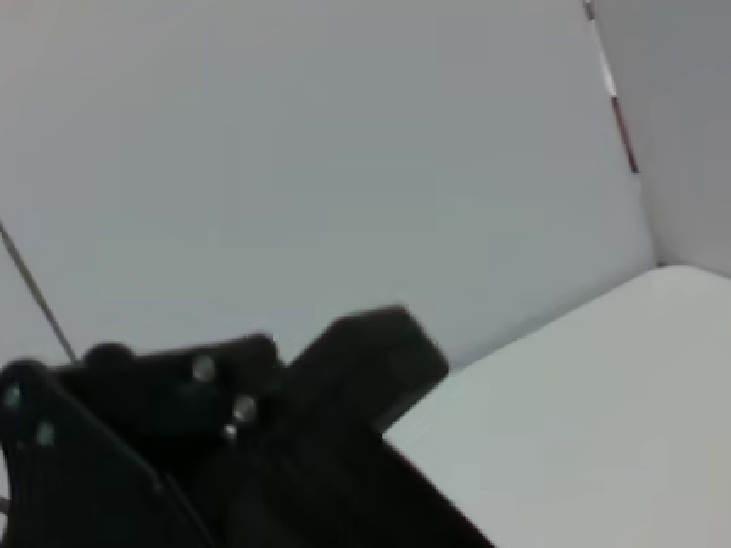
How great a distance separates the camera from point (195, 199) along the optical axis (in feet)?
2.08

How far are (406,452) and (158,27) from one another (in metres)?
0.30

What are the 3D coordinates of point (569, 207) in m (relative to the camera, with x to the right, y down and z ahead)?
(0.143, -0.046, 0.729)

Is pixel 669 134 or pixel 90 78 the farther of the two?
pixel 669 134

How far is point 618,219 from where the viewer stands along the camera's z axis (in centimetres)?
74.6

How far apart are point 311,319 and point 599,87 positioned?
0.25 m

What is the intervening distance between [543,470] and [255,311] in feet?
0.70

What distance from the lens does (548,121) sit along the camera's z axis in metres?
0.71

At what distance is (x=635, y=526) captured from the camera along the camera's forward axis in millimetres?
502

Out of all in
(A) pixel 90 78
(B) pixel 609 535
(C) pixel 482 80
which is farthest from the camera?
(C) pixel 482 80

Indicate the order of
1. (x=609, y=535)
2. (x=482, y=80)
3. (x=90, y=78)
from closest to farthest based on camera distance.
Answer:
(x=609, y=535) < (x=90, y=78) < (x=482, y=80)

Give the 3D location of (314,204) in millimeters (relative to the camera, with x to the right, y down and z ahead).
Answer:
(-33, -45, 663)

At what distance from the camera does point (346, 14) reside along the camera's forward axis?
0.64 meters

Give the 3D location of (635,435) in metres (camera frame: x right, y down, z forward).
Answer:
(0.150, 0.090, 0.574)

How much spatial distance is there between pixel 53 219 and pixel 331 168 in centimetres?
17.5

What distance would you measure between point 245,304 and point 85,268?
10.3 cm

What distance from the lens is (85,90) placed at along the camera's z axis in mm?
599

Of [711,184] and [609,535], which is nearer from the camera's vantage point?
[609,535]

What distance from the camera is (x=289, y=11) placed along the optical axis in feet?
2.06

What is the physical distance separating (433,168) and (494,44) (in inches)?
3.48

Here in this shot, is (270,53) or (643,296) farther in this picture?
(643,296)

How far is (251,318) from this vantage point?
66.6cm

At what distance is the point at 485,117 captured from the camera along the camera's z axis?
0.69 metres
